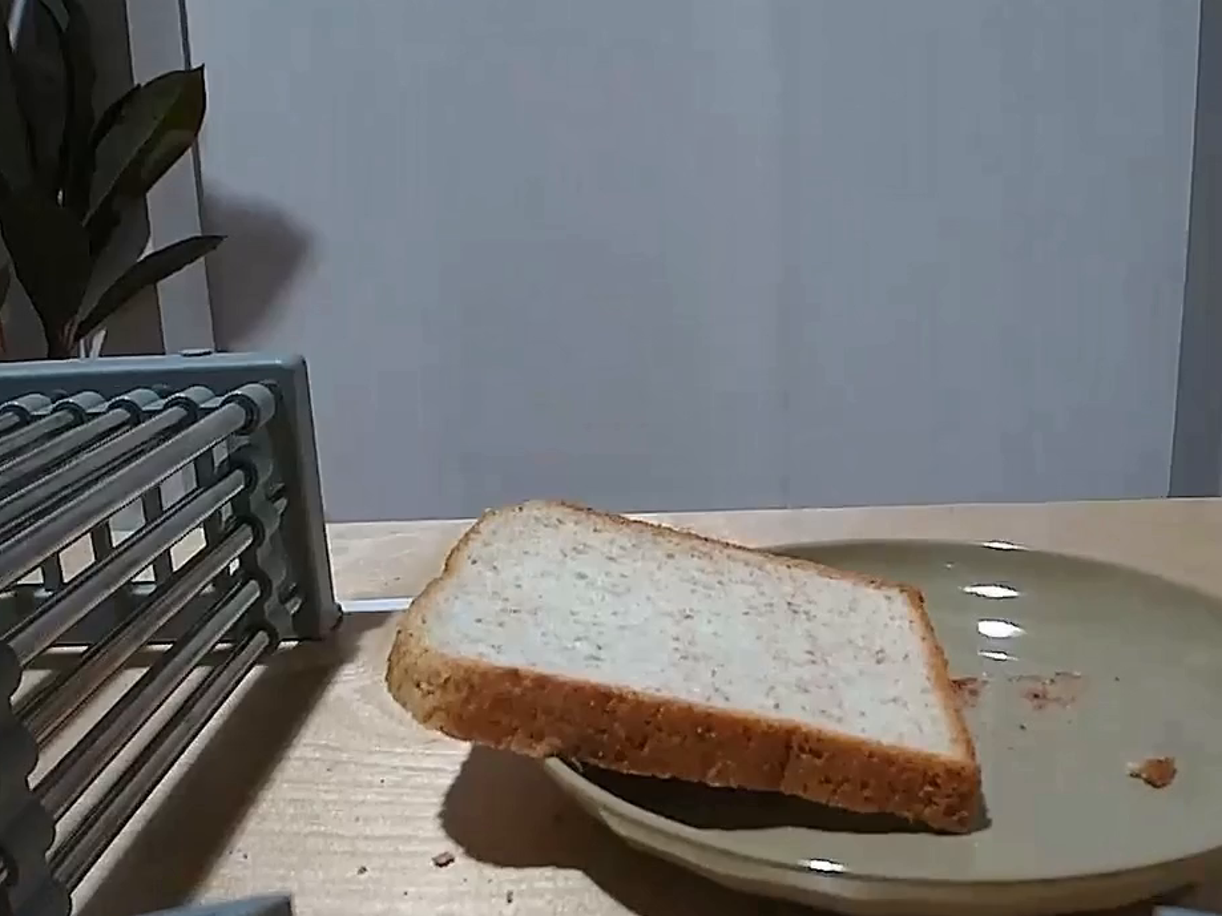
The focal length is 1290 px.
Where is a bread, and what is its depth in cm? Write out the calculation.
Location: (600, 637)
Opposite edges: (414, 602), (957, 708)
Apparent size = √((957 - 414)² + (708 - 602)²) = 553 px
True size ≈ 12.9 cm
Distance from the camera = focal length · true size / apparent size = 1290 · 12.9 / 553 = 30.1 cm
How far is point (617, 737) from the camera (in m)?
0.271
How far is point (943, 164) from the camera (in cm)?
157.2
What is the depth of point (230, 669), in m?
0.360
